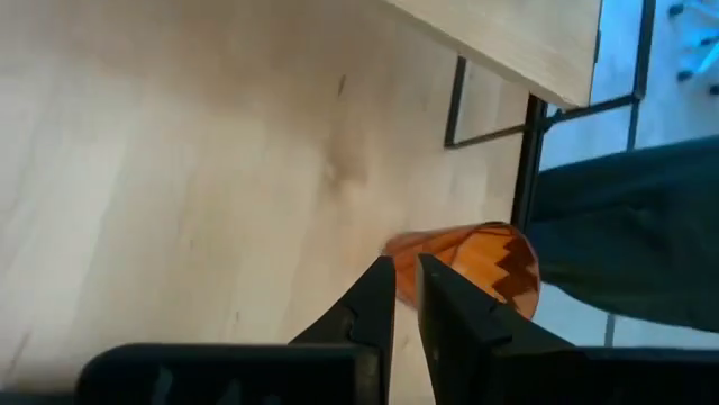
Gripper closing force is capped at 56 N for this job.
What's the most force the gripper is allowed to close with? 56 N
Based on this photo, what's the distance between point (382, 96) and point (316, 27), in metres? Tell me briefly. Approximately 0.084 m.
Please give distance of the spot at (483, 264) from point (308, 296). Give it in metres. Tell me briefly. I'd say 0.146 m.
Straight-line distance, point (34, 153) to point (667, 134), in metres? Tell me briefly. Roughly 2.493 m.
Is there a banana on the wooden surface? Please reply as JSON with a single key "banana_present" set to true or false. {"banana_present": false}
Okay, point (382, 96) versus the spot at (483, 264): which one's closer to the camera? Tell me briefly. The spot at (483, 264) is closer.
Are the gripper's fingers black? Yes, they're black.
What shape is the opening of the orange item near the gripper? Its opening is round.
